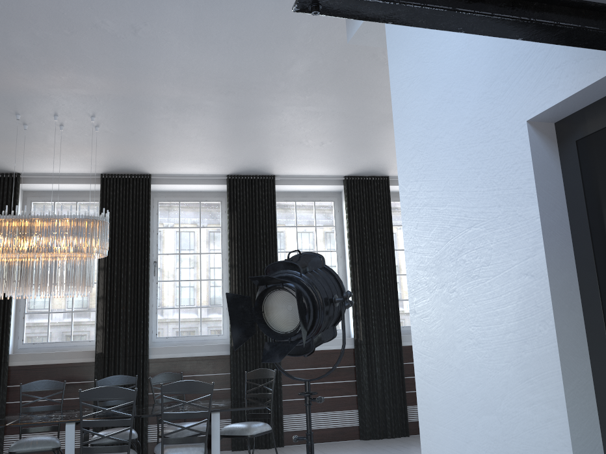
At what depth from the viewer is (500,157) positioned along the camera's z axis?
6.78ft

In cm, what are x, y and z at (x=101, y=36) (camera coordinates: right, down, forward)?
(-138, -131, 392)

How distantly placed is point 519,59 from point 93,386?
610 centimetres

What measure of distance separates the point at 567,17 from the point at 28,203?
7102mm

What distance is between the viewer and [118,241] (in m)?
6.93

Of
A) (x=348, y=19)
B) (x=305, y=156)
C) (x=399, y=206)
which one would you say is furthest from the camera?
(x=399, y=206)

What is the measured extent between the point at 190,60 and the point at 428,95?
233 centimetres

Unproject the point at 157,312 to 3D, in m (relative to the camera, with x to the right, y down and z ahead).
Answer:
(-1.82, 1.07, 7.24)

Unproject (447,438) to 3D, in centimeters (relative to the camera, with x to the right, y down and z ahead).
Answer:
(60, 87, 240)

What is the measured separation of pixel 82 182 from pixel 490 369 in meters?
6.07

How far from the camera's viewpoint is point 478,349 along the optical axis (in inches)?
86.3

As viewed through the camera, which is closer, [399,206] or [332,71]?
[332,71]

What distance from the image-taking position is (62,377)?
21.6ft

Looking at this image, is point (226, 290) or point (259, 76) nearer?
point (259, 76)

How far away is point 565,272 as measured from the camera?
1.85 metres

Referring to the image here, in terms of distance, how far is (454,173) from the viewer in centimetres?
236

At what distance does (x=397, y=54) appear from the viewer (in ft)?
9.43

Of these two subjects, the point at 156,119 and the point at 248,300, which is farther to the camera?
the point at 156,119

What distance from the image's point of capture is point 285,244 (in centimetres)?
773

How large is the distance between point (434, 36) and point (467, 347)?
1346 millimetres

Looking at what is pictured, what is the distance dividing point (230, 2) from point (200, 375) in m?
4.62

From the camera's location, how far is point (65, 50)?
13.4ft

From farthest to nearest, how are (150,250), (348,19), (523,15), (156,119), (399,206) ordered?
(399,206)
(150,250)
(156,119)
(348,19)
(523,15)
